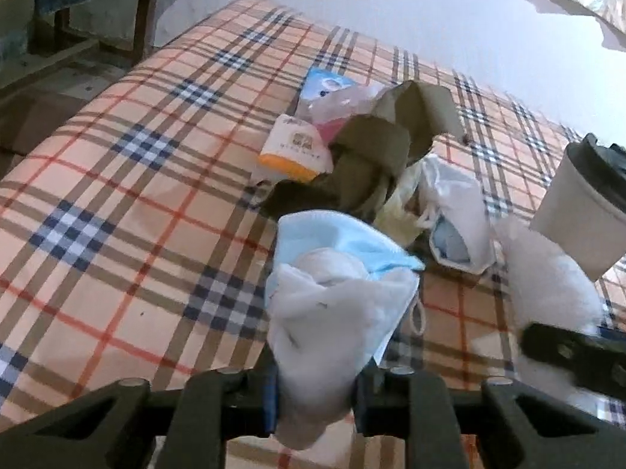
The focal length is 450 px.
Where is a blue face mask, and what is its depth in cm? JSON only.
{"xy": [301, 232], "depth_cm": 22.9}
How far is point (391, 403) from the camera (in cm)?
9.9
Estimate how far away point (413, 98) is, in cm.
27.6
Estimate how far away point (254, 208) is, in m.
0.294
